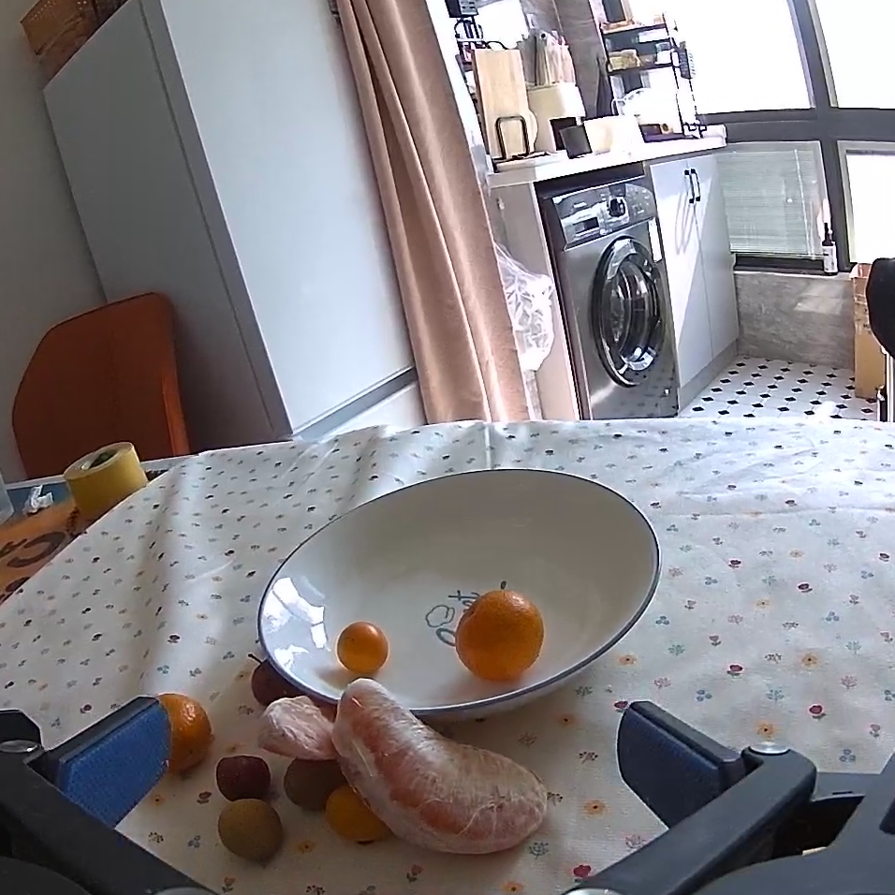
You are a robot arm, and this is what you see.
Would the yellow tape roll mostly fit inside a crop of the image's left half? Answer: Yes.
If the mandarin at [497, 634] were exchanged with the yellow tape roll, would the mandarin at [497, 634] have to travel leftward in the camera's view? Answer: Yes.
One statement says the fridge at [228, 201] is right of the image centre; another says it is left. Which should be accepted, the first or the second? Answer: The second.
